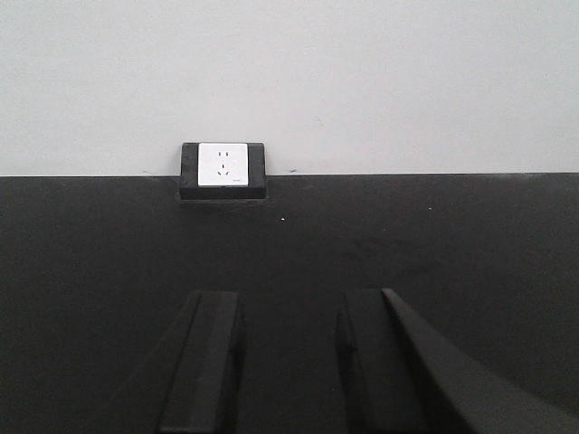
1. Depth of the point at (298, 239) from the viewer in centimetres?
69.8 cm
2. Find the depth of the point at (253, 240). [centimetres]
69.1 cm
3. Is the point at (303, 232) less than 150 cm from the camera?
yes
4. Let me check the distance from the point at (188, 56) to the point at (390, 209). [centimetres]
43.2 cm
5. From the camera, how far is the point at (390, 209) in centimetres?
78.5 cm
6. Estimate the distance that separates the point at (361, 207) and the point at (298, 239). [centimetres]
15.2 cm
